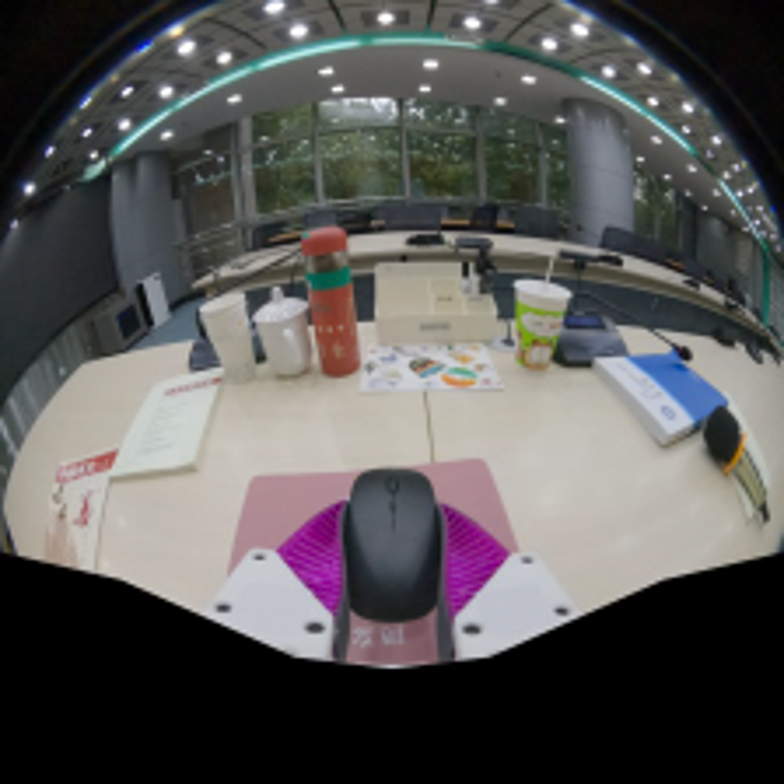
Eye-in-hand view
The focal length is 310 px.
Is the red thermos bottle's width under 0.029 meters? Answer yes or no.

No.

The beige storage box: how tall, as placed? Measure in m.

I'd say 0.110 meters.

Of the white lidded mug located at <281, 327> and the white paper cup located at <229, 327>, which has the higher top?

The white paper cup is taller.

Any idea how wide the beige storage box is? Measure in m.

Approximately 0.217 meters.

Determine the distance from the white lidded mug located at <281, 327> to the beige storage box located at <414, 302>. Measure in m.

Roughly 0.253 meters.

